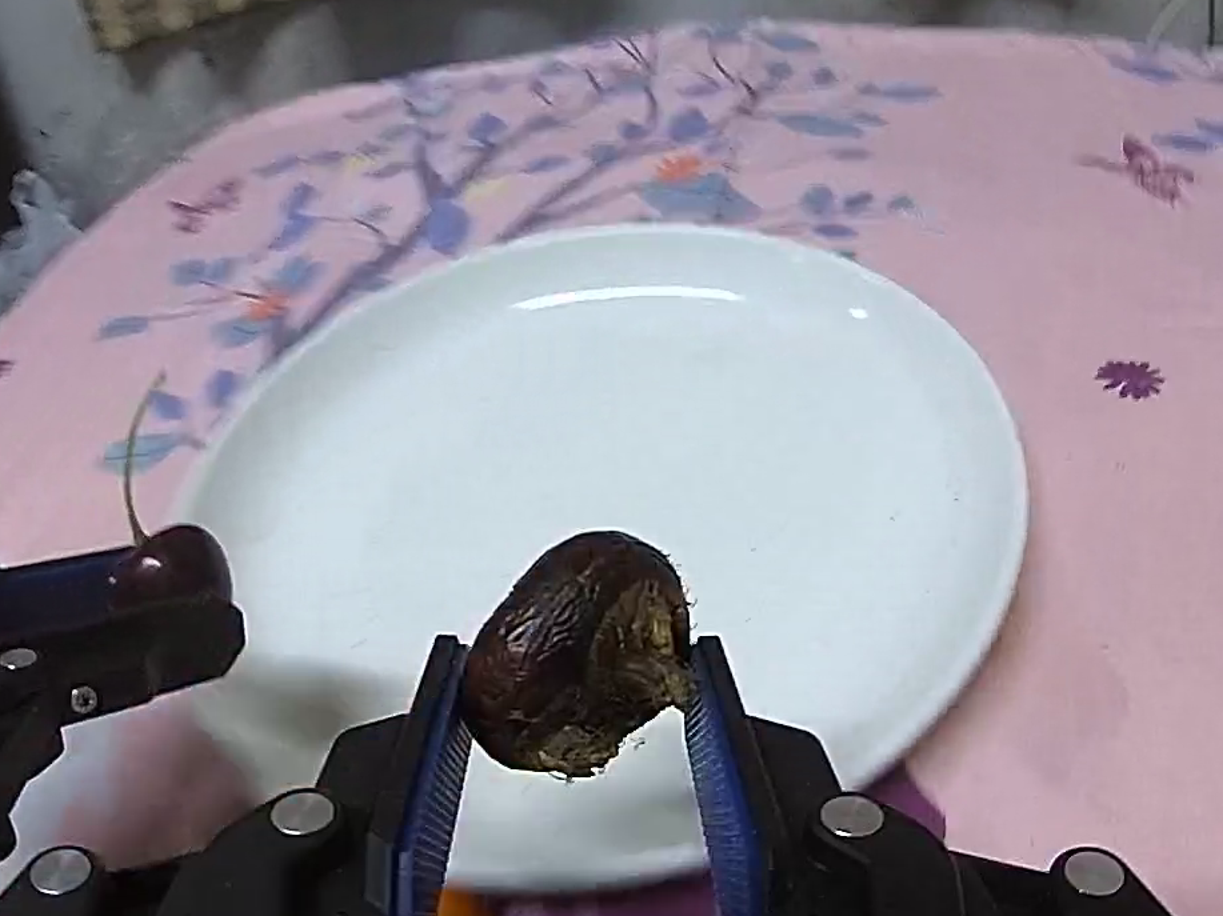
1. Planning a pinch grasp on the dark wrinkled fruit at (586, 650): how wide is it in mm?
Approximately 36 millimetres
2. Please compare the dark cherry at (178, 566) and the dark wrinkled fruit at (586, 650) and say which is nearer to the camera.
The dark wrinkled fruit
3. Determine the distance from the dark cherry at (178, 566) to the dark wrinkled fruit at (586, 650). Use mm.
Approximately 102 millimetres
